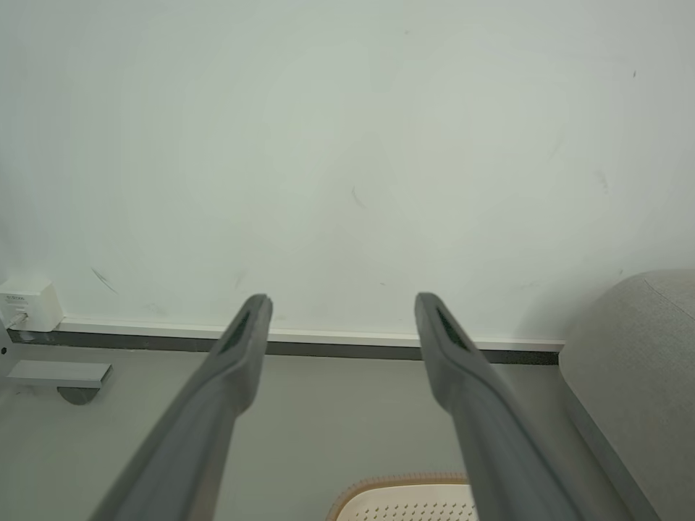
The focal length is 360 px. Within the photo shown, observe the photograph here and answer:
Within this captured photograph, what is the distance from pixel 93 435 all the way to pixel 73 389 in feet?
0.30

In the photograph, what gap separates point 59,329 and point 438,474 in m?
0.76

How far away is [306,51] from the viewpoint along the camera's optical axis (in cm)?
50.9

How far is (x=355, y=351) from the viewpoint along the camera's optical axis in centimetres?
78.4

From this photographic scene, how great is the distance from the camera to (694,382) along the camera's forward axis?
0.43 meters

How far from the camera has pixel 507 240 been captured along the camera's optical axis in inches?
26.62

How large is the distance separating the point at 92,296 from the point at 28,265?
12.5 centimetres

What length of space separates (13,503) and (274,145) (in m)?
0.66

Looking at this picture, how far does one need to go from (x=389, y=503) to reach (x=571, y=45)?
2.237 feet

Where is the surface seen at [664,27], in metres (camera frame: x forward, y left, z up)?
(0.518, -0.468, 0.344)

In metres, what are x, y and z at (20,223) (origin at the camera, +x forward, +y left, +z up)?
(0.597, 0.586, 0.068)

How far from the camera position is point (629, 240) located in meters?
0.69

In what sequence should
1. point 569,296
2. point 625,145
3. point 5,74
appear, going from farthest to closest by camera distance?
point 569,296 > point 625,145 > point 5,74

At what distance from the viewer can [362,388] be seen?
0.72 m

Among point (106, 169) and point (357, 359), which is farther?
point (357, 359)

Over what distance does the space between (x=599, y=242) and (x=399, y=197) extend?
16.14 inches

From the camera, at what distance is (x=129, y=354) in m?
0.72

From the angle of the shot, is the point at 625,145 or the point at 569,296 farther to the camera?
the point at 569,296

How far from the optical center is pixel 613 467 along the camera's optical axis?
1.765ft

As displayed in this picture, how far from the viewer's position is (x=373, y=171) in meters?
0.60

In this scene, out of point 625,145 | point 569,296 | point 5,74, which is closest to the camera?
point 5,74

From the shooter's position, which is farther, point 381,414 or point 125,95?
point 381,414

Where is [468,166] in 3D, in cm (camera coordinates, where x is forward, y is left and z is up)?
(60.4, -20.2, 15.7)
